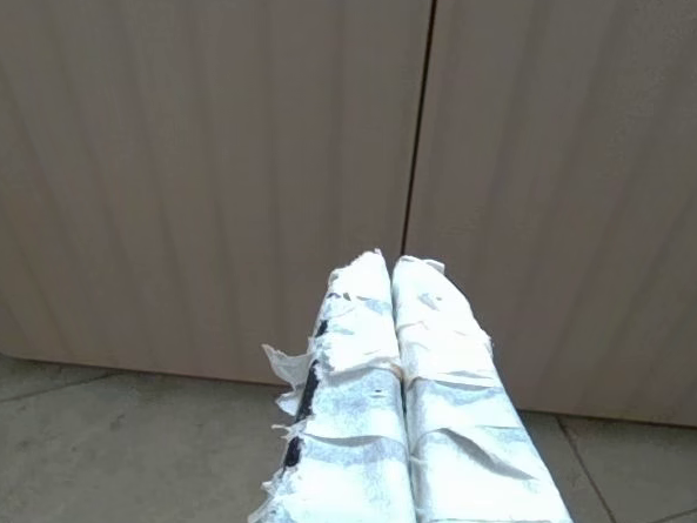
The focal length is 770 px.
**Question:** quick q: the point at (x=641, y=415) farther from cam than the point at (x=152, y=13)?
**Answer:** yes

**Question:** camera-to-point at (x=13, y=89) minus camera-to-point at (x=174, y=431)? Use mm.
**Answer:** approx. -295 mm

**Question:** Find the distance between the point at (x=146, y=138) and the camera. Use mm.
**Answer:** approx. 555 mm

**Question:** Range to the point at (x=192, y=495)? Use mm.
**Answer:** approx. 775 mm

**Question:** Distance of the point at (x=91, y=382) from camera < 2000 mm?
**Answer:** yes

